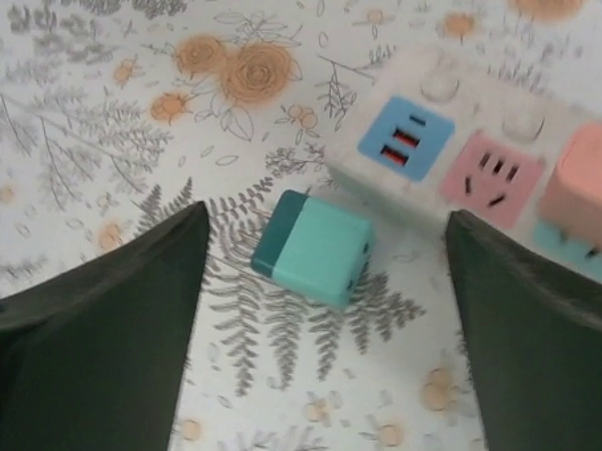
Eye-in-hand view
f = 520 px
(1) When the vacant pink socket and the power strip are slid together sideways, which edge of the vacant pink socket makes contact, right or left?
Solution: Left.
(2) Would denying that the power strip is to the right of the vacant pink socket be a mistake?
Solution: No.
